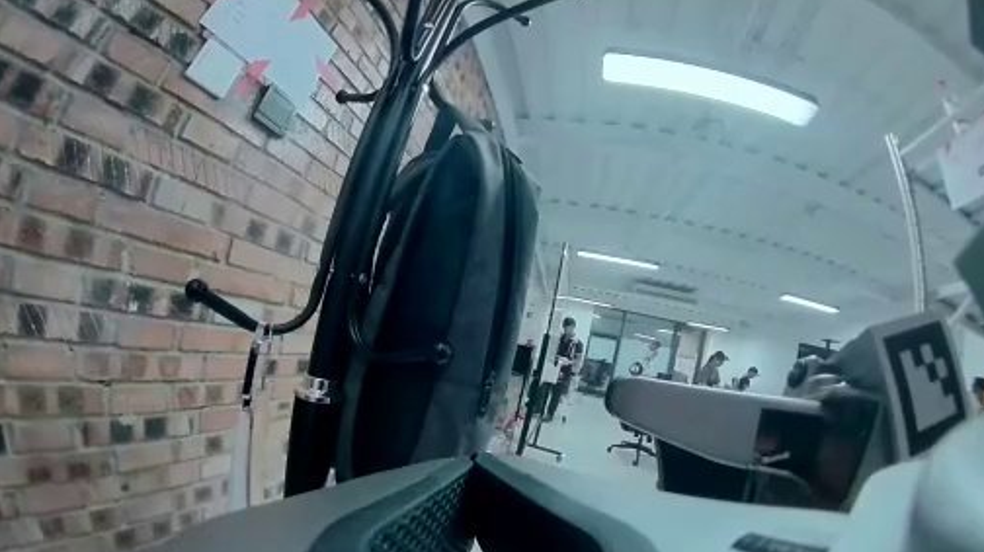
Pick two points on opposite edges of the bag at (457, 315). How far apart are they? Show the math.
True size ≈ 14.4 cm
Endpoints: (371, 294), (517, 330)
Size in the image = √((517 - 371)² + (330 - 294)²) = 150 px
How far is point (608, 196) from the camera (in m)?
2.936
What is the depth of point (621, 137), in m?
2.034
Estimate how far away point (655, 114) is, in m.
1.717
